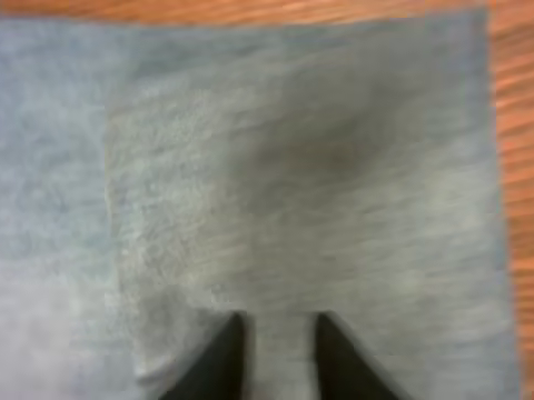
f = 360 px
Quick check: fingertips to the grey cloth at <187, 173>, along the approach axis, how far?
111 mm
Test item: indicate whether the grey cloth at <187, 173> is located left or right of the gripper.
left
